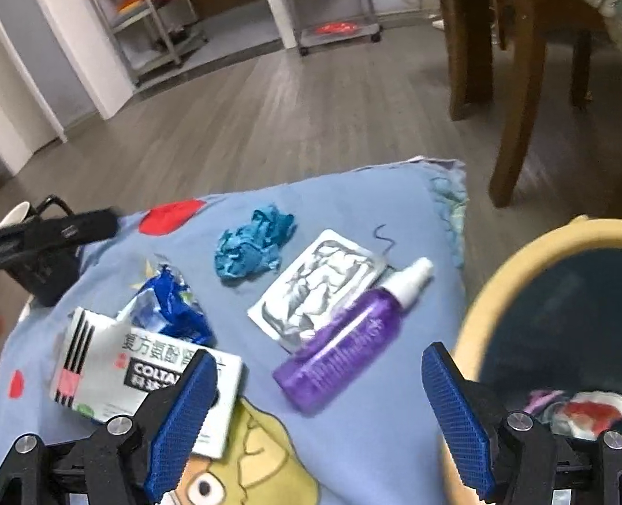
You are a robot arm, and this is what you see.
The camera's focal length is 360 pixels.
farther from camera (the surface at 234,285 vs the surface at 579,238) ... The surface at 234,285
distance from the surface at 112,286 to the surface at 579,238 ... 42.7 centimetres
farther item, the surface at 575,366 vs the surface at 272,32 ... The surface at 272,32
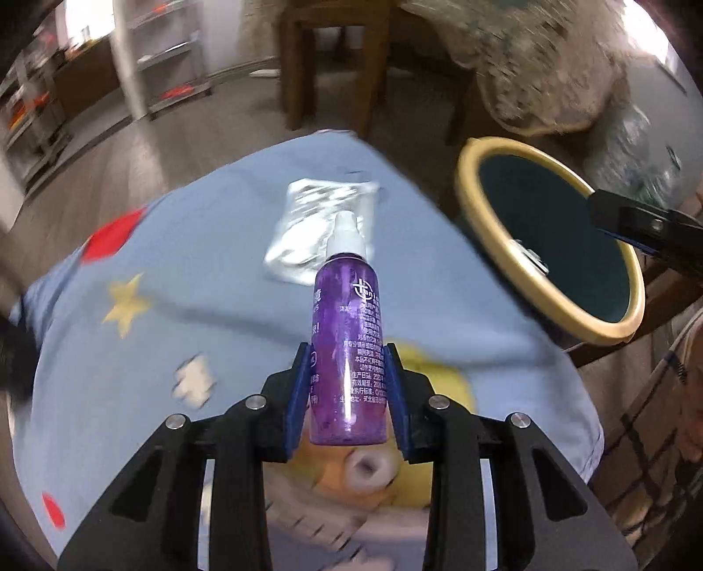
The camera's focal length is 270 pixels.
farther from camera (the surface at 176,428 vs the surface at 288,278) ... The surface at 288,278
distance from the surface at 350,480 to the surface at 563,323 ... 17.2 centimetres
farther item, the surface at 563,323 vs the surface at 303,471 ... The surface at 563,323
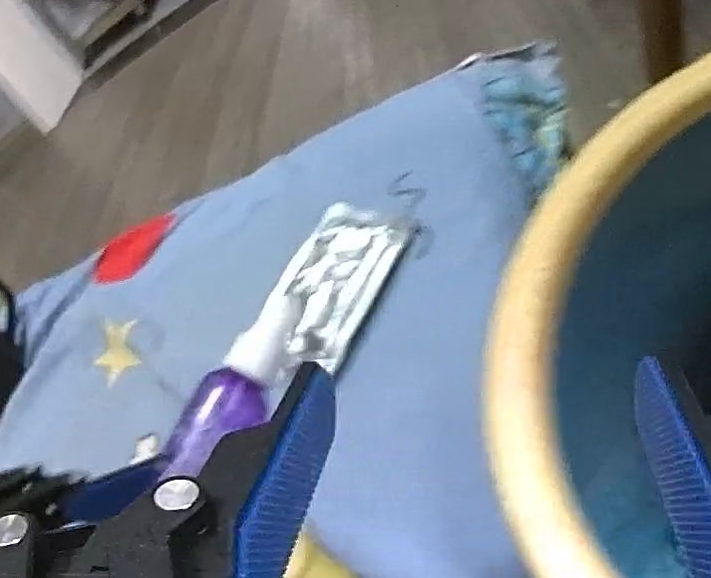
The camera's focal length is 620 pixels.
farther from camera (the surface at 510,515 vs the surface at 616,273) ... The surface at 616,273
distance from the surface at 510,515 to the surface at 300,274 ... 17.7 centimetres
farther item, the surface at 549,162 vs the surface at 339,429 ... The surface at 549,162
